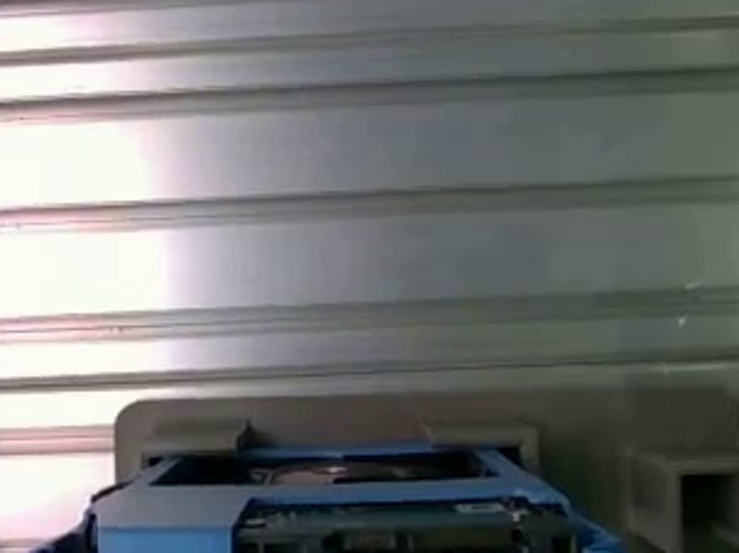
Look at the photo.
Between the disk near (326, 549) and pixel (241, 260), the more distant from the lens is pixel (241, 260).
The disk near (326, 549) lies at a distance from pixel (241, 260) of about 170 millimetres.
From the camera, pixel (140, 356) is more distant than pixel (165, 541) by 158 millimetres.
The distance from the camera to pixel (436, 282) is 345 millimetres.
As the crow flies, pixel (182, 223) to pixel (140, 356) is 49 millimetres.
